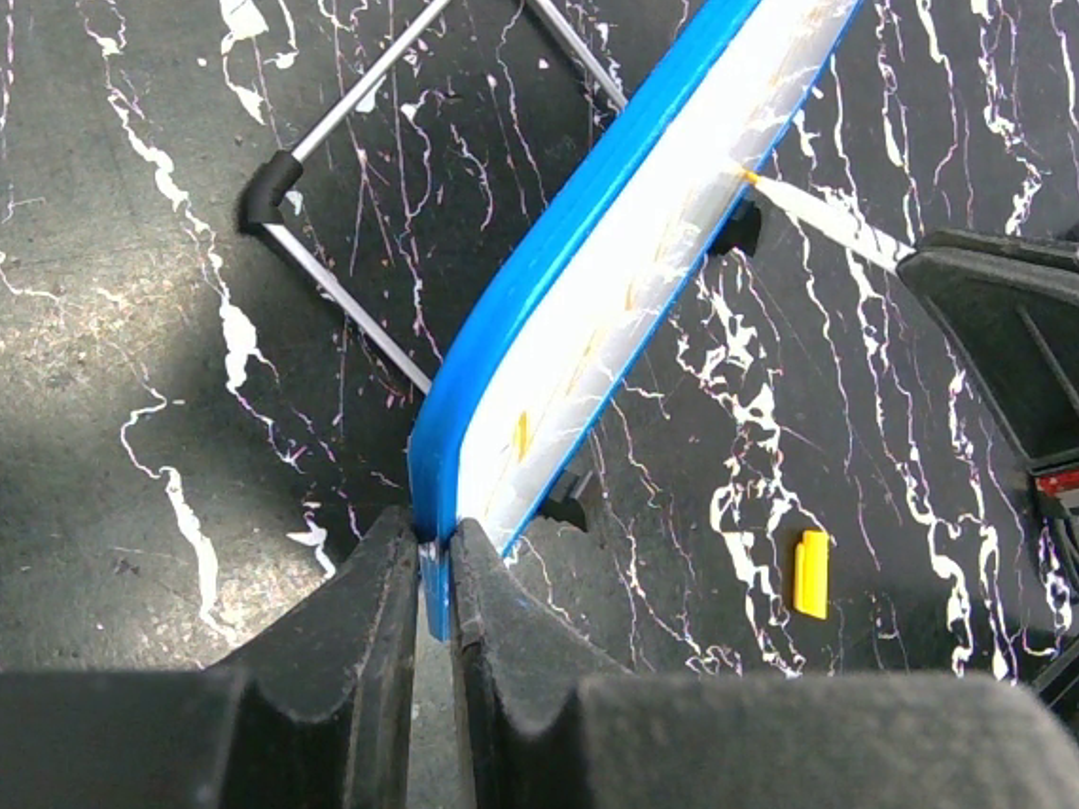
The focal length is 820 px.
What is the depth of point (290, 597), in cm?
27.8
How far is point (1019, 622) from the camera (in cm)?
49.5
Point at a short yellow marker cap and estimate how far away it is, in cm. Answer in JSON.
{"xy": [811, 554], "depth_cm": 39.4}
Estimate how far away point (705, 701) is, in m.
0.033
